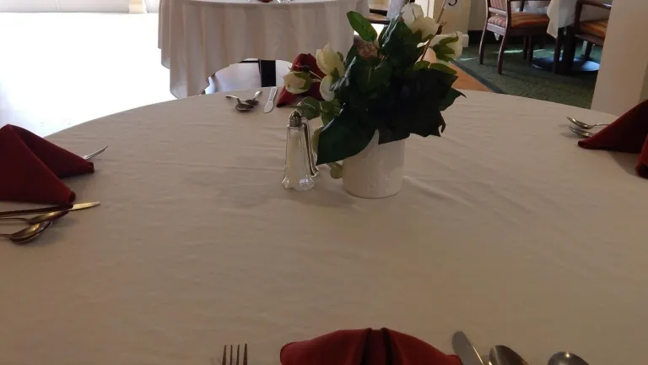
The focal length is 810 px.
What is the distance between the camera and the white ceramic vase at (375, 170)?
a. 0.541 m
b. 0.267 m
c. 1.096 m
c
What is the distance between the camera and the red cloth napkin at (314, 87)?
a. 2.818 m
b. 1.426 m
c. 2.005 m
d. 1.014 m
b
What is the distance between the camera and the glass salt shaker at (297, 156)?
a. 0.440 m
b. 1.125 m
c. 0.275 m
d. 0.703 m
b
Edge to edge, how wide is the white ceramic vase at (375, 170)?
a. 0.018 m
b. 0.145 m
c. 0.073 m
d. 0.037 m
c
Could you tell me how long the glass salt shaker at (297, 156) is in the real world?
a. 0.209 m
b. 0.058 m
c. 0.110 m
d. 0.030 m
c
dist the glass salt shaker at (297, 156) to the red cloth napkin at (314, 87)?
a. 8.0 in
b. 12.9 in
b
